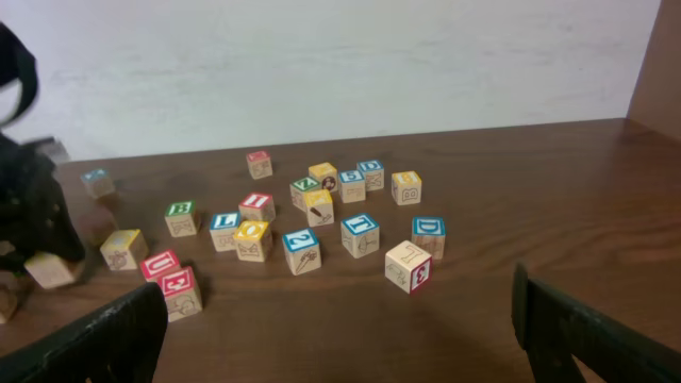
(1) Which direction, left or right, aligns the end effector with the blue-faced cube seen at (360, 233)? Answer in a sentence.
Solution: For alignment with the blue-faced cube seen at (360, 233), the direction of travel is right.
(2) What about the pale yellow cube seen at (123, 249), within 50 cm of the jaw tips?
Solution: yes
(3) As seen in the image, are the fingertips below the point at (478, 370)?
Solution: No.
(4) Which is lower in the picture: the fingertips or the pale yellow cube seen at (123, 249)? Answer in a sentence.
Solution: In the picture, the fingertips appear lower than the pale yellow cube seen at (123, 249).
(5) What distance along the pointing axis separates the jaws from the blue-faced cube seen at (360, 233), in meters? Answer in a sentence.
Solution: Looking down the gripper's axis, the fingertips are behind the blue-faced cube seen at (360, 233) by 0.221 m.
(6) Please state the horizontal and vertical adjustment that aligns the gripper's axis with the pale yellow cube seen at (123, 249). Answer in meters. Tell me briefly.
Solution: Go 0.215 m to the left and 0.126 m down.
